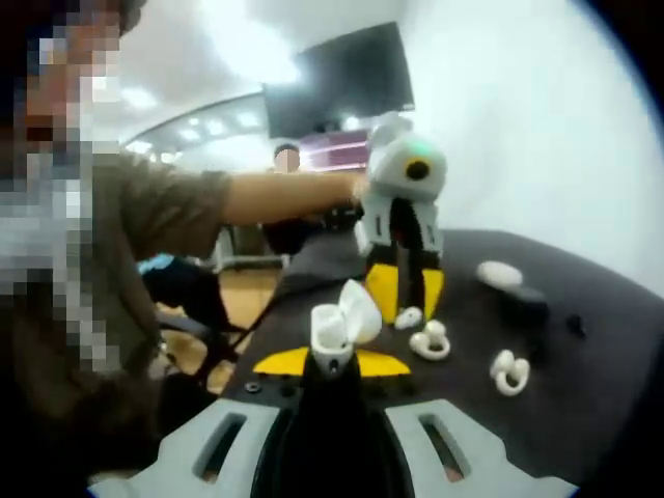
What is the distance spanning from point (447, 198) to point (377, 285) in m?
1.087

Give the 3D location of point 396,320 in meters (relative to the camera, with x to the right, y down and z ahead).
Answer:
(0.051, 0.057, 0.165)

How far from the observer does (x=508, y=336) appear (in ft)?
0.399

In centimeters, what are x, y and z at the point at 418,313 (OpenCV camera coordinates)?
(7.0, 5.3, 16.5)

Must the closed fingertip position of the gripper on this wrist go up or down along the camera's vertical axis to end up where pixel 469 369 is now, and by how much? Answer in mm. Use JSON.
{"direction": "down", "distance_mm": 20}

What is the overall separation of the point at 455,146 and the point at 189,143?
10.233 feet

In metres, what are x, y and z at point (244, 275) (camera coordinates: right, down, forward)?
(-1.039, 0.304, 2.409)

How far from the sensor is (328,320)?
0.113 metres

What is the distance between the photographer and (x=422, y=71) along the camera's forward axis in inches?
37.03

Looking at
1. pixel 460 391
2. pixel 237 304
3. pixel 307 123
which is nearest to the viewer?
pixel 460 391

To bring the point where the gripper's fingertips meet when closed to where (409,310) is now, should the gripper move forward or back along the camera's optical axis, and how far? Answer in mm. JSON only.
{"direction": "forward", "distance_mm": 40}

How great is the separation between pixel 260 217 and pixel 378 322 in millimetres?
241

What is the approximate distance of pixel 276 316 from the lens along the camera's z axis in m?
0.189

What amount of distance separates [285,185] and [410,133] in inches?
6.84

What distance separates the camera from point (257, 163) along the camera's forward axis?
7.832ft

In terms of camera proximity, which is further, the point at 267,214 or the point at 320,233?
the point at 320,233

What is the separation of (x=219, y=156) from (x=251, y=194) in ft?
8.951

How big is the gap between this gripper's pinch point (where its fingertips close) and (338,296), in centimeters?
10.1

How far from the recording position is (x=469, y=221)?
86.5 centimetres

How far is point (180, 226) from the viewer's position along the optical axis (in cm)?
24.3

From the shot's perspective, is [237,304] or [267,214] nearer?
[267,214]

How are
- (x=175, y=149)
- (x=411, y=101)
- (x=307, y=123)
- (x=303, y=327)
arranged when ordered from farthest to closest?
1. (x=175, y=149)
2. (x=307, y=123)
3. (x=411, y=101)
4. (x=303, y=327)

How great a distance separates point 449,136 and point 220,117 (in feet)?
8.853

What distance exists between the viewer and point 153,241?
0.229 meters

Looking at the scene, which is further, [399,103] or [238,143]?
[238,143]

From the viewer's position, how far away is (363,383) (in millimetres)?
77

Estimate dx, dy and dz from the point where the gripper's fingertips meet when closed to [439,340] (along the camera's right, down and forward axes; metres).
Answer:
(0.061, 0.007, 0.001)
